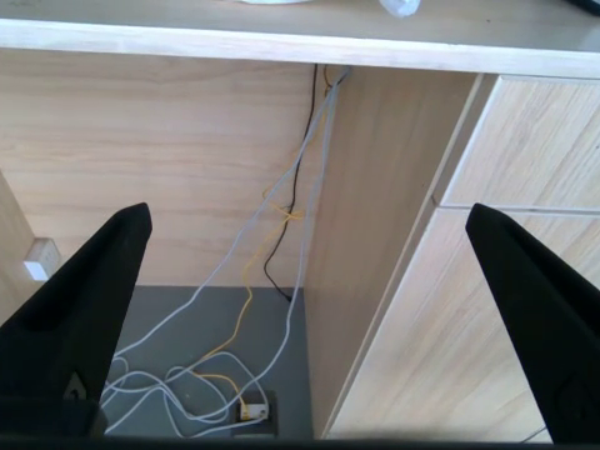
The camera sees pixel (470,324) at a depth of 52.0 cm.
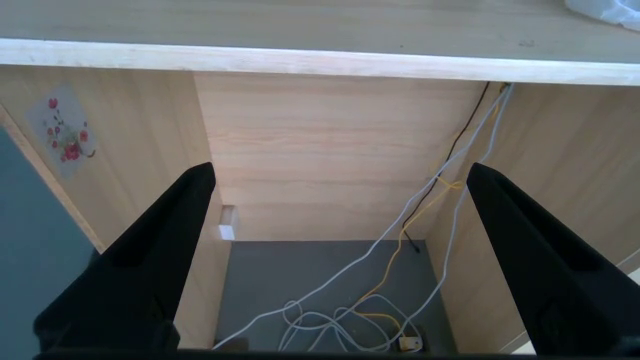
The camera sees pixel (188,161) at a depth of 73.6 cm.
